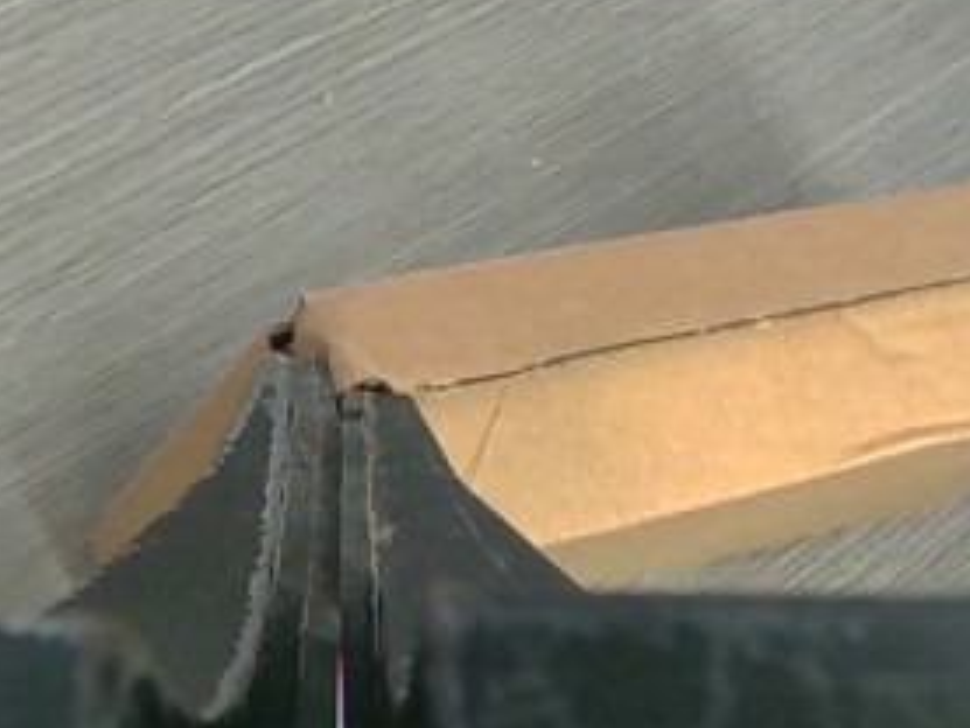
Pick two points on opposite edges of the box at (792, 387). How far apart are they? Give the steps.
Real span ≈ 4.6 cm
Opposite edges: (765, 220), (817, 534)
Span in the image = √((817 - 765)² + (534 - 220)²) = 318 px
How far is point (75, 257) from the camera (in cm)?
28.5
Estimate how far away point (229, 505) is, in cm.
10.4
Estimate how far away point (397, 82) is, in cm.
32.2
